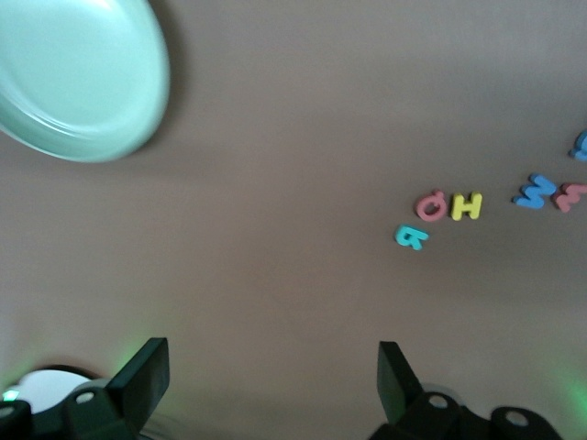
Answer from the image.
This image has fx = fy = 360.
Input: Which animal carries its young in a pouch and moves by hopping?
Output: A kangaroo carries its young in a pouch and gets around by hopping.
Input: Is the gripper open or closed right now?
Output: It's open.
Input: Tell me how far it is between the spot at column 291, row 334 and the spot at column 303, row 105. In centimeters, please. Reply in plain English.
Output: Straight-line distance, the spot at column 291, row 334 to the spot at column 303, row 105: 32.4 cm.
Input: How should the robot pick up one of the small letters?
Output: Pinch it gently by its edges with the fingertips close to the surface, since it's small and looks fairly flat.
Input: In terms of distance to the camera, which is greater: the spot at column 81, row 340 or the spot at column 303, row 105? Reply in plain English.
Output: When the spot at column 81, row 340 and the spot at column 303, row 105 are compared by camera distance, the farther is the spot at column 81, row 340.
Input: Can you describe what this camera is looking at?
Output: The camera looks down at a plain brownish-grey surface with a shiny mint-green dish in one corner and some small colourful letters on the other side. Two black gripper fingers reach in from the bottom, and there's a white object partly hidden by the left one. Faint green light shows near the lower corners.
Input: Check whether the spot at column 253, row 283 lies at a greater depth than the spot at column 164, row 70. Write 1 for yes and 0 for no.
Output: 1
Input: The green plate at column 78, row 78 or the spot at column 335, row 320, farther from camera? Reply in plain English.
Output: Of the green plate at column 78, row 78 and the spot at column 335, row 320, the camera is farther from the spot at column 335, row 320.
